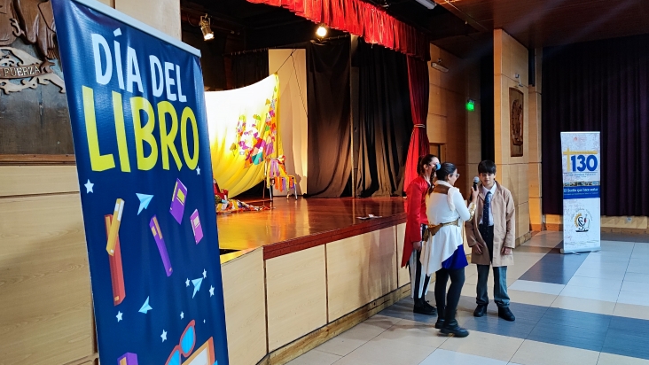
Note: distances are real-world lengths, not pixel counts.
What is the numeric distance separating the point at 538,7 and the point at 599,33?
218 centimetres

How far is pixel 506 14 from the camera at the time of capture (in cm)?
609

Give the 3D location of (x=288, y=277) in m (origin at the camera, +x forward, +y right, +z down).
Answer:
(3.21, -0.24, 0.63)

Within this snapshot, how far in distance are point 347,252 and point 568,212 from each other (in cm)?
400

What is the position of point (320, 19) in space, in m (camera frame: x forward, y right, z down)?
(4.83, -0.04, -1.62)

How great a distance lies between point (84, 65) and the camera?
114 cm

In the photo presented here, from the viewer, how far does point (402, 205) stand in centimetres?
602

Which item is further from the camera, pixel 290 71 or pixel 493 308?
pixel 290 71

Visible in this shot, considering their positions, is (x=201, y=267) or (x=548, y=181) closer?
(x=201, y=267)

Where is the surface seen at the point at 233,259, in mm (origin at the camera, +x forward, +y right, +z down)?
(2618, -488, 412)

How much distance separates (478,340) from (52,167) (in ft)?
9.34

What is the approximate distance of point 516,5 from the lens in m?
5.73

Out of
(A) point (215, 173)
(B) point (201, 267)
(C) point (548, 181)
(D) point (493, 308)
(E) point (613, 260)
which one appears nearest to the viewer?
(B) point (201, 267)

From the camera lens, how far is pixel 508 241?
12.3ft

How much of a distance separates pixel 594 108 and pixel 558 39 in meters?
1.39

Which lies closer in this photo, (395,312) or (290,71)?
(395,312)

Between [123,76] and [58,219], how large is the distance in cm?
76

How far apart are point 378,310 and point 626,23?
5.66m

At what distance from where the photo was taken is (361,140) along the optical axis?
7904mm

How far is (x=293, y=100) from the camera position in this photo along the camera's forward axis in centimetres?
817

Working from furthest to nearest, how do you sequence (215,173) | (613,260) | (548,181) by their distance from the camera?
(548,181) > (215,173) > (613,260)

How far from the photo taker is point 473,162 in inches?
360

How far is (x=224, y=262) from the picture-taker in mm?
2505
